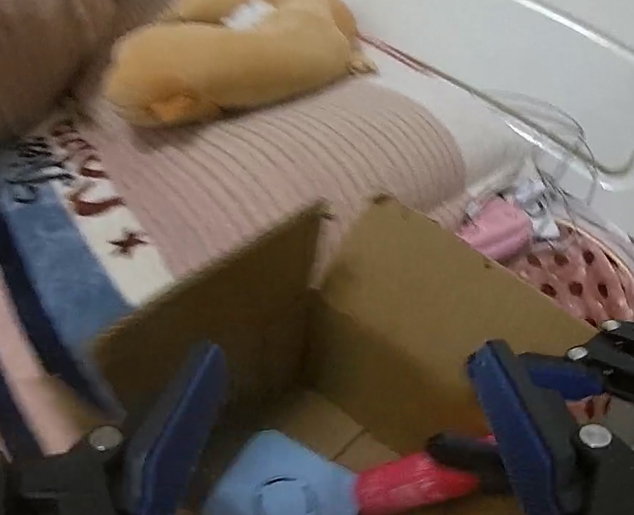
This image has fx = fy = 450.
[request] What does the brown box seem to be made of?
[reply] It seems to be made of cardboard.
[request] Compute the depth of the surface at (426,112) in camera coordinates. [mm]
[reply] Roughly 450 mm from the viewpoint.
[request] Please estimate how far the spot at (412,482) lies from the open cardboard box at (412,290). [mm]
[reply] Just about 108 mm.
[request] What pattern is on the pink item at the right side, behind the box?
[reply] dark polka dots
[request] Is the open cardboard box at (412,290) or is the surface at (169,160) the farther one from the camera?
[reply] The surface at (169,160) is farther.
[request] Looking at this photo, is the surface at (472,52) farther from the camera than the spot at (412,482)?
[reply] Yes
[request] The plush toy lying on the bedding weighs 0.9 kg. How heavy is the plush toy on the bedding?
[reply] The plush toy weighs 0.9 kg.
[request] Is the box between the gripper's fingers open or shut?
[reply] open
